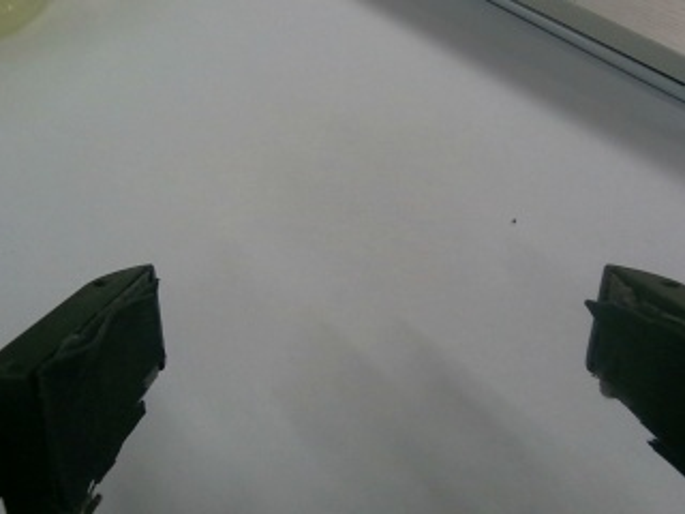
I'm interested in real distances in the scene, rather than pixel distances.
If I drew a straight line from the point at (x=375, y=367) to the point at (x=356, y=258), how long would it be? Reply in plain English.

roughly 37 mm

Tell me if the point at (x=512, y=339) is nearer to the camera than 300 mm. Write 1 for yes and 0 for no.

1

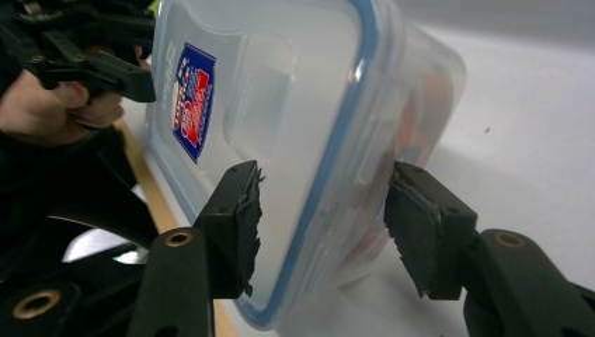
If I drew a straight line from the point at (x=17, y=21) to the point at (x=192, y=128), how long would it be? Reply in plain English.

roughly 142 mm

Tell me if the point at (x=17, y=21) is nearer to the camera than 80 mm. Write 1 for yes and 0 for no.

0

